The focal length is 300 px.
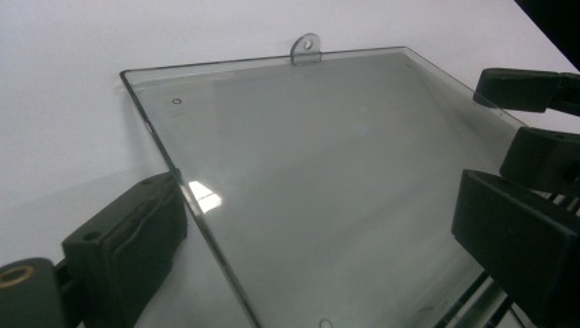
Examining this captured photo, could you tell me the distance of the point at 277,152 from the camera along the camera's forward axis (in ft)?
0.426

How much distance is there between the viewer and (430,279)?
0.422 feet

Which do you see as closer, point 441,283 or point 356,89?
point 441,283

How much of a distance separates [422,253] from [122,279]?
0.122 meters

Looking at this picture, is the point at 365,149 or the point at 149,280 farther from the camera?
the point at 365,149

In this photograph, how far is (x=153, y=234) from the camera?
0.230 feet

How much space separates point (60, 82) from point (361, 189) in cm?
12.8

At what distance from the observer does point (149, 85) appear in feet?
0.391

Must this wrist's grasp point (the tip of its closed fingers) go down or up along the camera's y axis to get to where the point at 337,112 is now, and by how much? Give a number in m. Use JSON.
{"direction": "up", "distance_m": 0.035}

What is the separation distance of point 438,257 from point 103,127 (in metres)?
0.149

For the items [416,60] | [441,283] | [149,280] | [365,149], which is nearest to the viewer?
[149,280]

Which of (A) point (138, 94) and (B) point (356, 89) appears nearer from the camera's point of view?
(A) point (138, 94)

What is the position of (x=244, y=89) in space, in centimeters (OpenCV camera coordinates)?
(-2.1, -3.5, 13.8)

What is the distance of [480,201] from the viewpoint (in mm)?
75

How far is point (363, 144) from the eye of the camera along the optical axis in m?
0.154

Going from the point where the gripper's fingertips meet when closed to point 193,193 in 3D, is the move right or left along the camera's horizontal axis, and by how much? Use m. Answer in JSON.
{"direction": "left", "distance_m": 0.044}

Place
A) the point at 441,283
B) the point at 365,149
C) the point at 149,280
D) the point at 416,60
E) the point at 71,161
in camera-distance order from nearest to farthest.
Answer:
the point at 149,280 < the point at 71,161 < the point at 441,283 < the point at 365,149 < the point at 416,60

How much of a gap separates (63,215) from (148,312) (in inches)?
1.52

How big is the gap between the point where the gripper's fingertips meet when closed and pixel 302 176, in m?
0.016

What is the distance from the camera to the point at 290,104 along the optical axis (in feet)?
0.478

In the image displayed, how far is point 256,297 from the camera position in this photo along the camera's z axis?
0.327 feet

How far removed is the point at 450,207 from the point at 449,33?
0.181 m

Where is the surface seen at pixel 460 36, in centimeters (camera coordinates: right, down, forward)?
(15.5, -11.7, 26.8)

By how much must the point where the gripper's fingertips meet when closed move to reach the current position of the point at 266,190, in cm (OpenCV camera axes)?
(-1.9, 0.3, 0.6)

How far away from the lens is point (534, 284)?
0.200 feet

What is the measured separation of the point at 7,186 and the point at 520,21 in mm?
489

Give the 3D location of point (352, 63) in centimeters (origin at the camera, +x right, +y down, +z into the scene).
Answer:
(3.8, -6.2, 18.1)
